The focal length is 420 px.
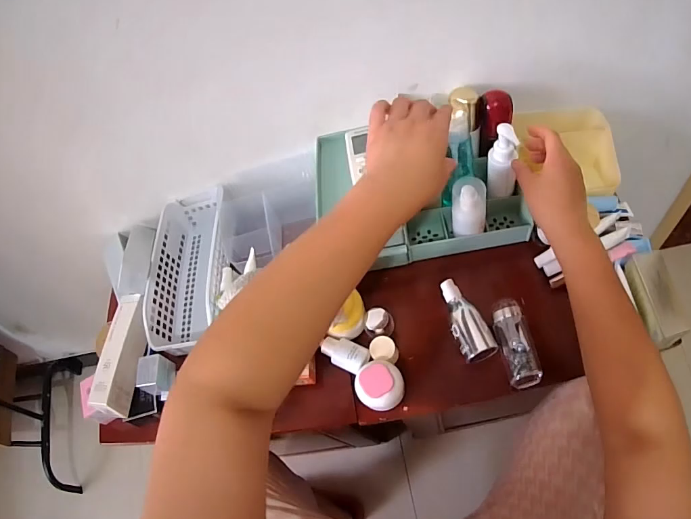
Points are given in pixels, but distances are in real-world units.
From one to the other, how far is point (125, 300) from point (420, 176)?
1.699 ft

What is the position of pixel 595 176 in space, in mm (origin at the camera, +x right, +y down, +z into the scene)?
(426, -153, 618)

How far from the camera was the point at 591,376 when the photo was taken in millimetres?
344

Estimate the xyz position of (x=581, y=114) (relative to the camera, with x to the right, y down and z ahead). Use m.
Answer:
(0.369, -0.246, 0.567)

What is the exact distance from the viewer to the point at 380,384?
0.468 metres

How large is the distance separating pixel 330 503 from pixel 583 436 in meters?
0.683

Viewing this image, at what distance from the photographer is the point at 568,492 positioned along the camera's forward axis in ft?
1.272

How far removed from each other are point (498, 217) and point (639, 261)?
227mm

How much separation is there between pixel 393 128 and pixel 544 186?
0.169 metres

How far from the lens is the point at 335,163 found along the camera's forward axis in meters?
0.583

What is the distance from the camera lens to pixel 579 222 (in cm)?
37.3

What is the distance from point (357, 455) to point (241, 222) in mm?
614

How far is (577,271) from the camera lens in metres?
0.361

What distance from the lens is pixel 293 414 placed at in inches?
21.98

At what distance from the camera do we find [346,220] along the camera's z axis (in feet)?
1.145

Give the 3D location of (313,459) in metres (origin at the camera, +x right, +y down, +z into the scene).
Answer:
(-0.097, 0.485, 0.941)

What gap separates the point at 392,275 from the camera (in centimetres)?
60.8
